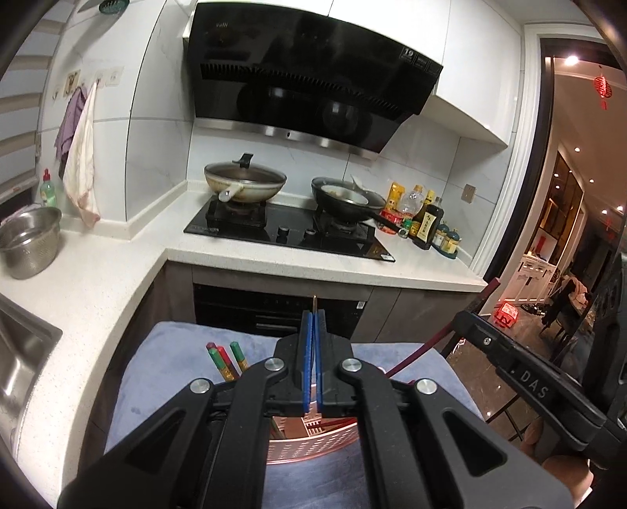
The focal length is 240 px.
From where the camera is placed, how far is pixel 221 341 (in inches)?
17.98

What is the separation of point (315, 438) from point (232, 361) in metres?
0.266

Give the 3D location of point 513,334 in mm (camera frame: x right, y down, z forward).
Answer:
(2404, 962, 2035)

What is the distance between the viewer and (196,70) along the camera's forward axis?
2.086 feet

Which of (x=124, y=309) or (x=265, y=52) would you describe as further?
(x=265, y=52)

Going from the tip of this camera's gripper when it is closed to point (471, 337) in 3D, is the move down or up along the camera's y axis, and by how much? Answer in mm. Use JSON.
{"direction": "down", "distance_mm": 27}

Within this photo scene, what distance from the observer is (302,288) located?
0.760 meters

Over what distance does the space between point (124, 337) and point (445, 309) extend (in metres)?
1.157

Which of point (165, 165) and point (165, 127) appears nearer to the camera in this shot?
point (165, 127)

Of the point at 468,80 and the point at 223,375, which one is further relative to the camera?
the point at 468,80

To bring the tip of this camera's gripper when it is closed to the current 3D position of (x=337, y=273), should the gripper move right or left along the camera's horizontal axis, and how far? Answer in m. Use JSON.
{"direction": "right", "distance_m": 0.076}

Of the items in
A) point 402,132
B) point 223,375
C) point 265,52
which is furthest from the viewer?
point 402,132

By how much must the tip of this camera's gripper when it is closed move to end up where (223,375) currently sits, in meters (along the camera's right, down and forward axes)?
(-0.080, 0.074, 0.055)

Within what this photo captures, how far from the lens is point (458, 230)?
3.861 feet

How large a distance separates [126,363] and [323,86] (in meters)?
1.051

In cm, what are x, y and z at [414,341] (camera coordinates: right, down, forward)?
(48.2, 41.7, 102.7)

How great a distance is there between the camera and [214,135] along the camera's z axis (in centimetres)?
98.7

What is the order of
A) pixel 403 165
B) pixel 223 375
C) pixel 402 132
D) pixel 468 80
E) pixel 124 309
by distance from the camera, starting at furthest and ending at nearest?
pixel 403 165
pixel 402 132
pixel 468 80
pixel 124 309
pixel 223 375

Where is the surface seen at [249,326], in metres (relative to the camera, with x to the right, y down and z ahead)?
(-0.231, 0.258, 0.814)

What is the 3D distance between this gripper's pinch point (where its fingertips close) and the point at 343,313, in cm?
75.2

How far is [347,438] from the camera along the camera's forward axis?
273 millimetres

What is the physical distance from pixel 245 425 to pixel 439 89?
1033 millimetres

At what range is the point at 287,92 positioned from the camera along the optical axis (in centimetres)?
81.2

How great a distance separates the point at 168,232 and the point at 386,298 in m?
0.791

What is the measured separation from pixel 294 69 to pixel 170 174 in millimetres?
641

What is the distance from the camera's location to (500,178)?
0.882 m

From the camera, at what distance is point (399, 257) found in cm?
94.8
